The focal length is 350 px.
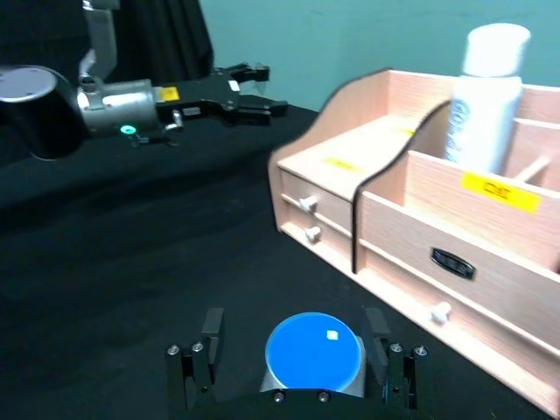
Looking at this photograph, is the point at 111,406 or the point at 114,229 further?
the point at 114,229

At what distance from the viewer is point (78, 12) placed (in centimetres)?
80.4

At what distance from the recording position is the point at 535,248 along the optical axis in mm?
233

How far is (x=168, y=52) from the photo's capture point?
0.940 m

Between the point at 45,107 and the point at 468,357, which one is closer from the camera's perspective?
the point at 468,357

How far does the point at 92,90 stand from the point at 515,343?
42.3 cm

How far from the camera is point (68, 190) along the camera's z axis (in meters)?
0.547

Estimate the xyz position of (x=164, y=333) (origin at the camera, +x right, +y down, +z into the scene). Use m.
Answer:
(-0.096, 0.105, 0.291)

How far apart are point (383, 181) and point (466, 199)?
0.063m

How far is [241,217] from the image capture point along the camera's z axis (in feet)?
1.387

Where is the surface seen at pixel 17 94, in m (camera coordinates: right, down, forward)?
(-0.252, -0.112, 0.330)

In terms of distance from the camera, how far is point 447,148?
27.2cm

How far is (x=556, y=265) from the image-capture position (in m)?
0.226

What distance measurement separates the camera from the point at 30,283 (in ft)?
1.209

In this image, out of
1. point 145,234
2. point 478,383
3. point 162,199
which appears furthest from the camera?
point 162,199

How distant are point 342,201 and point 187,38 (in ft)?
2.799

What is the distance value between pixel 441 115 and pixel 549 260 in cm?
14.0

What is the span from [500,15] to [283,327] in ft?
1.461

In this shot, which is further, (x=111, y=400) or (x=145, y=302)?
(x=145, y=302)

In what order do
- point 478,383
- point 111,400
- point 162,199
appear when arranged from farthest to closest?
1. point 162,199
2. point 111,400
3. point 478,383

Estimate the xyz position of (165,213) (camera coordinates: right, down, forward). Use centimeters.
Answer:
(-14.8, 0.4, 45.5)

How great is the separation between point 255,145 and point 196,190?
0.160 meters

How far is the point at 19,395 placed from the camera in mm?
259
